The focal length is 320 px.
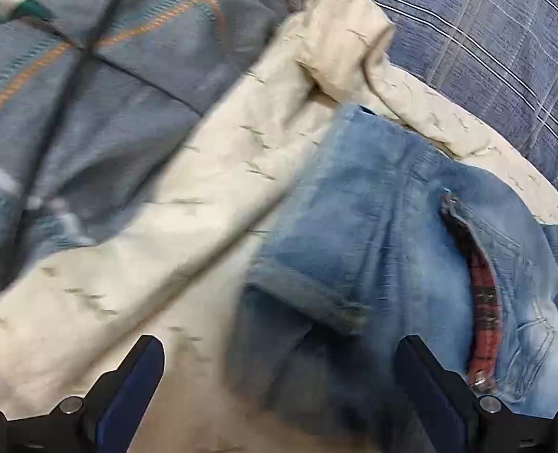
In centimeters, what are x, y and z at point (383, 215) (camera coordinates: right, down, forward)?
(5.0, -0.6, 14.8)

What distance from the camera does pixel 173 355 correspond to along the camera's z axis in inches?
5.20

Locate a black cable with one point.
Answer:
(77,74)

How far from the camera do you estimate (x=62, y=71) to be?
0.399 ft

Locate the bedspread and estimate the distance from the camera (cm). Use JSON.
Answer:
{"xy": [155, 311], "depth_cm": 14.1}

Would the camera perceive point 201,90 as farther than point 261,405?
Yes

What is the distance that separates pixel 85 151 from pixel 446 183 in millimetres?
199

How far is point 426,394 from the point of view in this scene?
0.077 m

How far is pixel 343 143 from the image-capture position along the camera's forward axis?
6.54 inches

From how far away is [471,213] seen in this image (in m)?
0.172

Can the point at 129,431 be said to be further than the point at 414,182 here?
No

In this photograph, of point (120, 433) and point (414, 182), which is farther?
point (414, 182)

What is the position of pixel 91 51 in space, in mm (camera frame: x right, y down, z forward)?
(-101, -98, 132)

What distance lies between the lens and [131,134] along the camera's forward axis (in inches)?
5.96

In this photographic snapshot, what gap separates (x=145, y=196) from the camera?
166 millimetres

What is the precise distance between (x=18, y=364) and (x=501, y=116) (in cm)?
49.3

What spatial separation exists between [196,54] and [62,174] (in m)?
0.117

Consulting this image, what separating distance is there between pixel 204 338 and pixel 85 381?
6.3 cm

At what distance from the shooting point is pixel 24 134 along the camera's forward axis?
10.8cm
